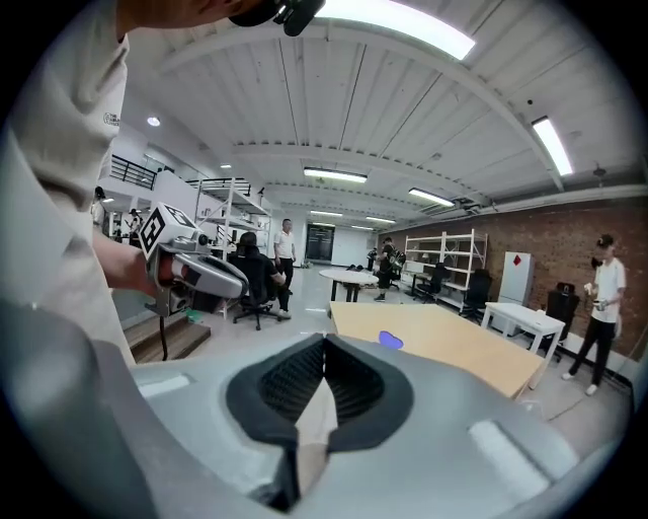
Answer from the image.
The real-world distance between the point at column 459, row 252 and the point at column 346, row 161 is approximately twelve feet.
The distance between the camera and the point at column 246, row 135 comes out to seven feet.
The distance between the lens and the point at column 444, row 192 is ten feet.
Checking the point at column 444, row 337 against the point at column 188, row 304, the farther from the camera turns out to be the point at column 444, row 337.
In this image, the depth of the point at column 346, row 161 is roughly eight feet.
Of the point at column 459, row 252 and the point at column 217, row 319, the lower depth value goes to the point at column 217, row 319.
